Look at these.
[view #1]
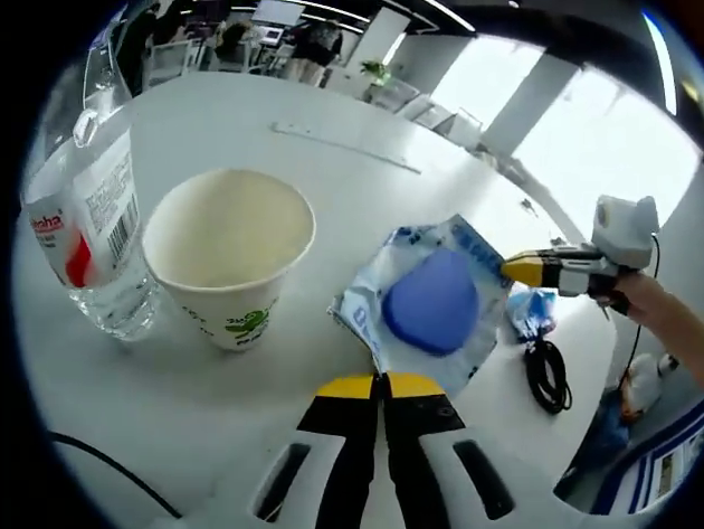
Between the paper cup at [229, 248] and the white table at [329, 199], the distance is 153mm.
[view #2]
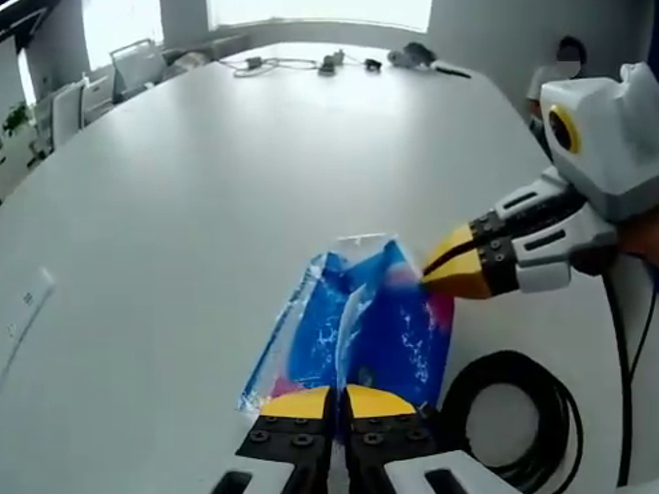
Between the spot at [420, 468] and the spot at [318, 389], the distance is 59mm.
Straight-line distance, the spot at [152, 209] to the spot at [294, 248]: 173mm.
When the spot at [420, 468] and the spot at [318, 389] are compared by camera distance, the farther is the spot at [318, 389].
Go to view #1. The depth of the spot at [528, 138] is 1800mm.
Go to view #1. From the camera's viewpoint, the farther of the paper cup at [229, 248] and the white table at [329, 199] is the white table.
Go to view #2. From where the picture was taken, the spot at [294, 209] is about 257mm away.
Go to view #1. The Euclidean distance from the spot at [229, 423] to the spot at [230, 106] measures 502mm.
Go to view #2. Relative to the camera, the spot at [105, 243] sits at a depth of 228mm.
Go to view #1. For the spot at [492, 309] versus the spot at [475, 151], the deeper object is the spot at [475, 151].
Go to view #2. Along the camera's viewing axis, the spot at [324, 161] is 317mm out.
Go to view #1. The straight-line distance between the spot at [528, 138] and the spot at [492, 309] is 2799mm.
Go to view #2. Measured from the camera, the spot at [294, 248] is 225mm away.
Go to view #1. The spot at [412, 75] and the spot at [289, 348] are 5523mm apart.
